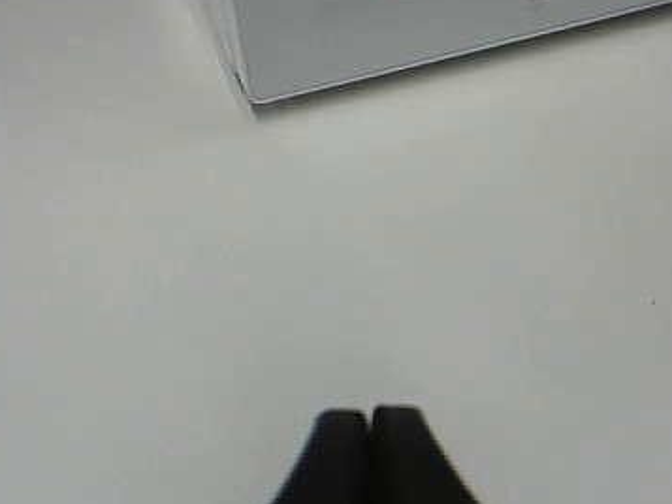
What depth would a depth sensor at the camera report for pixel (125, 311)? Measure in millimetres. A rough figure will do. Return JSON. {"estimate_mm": 458}
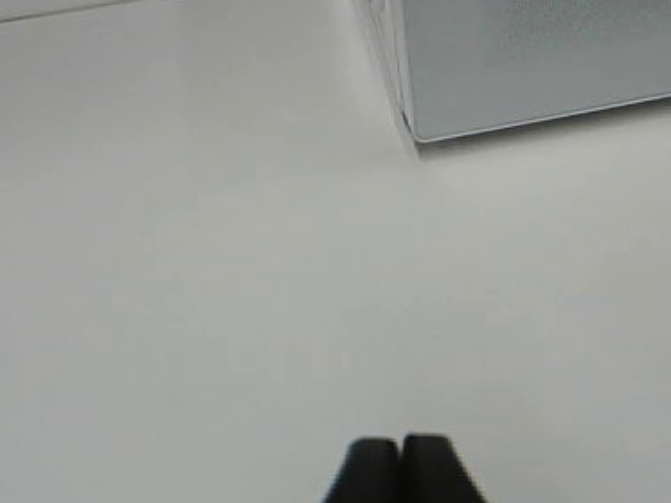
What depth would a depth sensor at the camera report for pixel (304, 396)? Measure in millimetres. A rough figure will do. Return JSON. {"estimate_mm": 413}
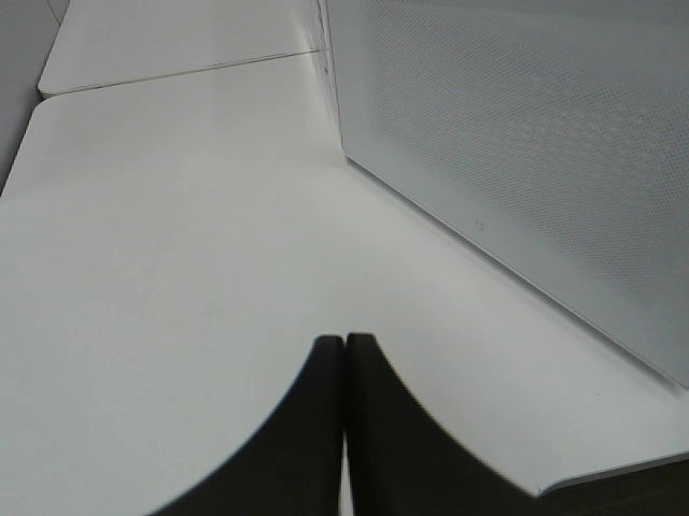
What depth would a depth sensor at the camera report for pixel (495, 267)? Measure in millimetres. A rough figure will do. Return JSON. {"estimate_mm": 423}
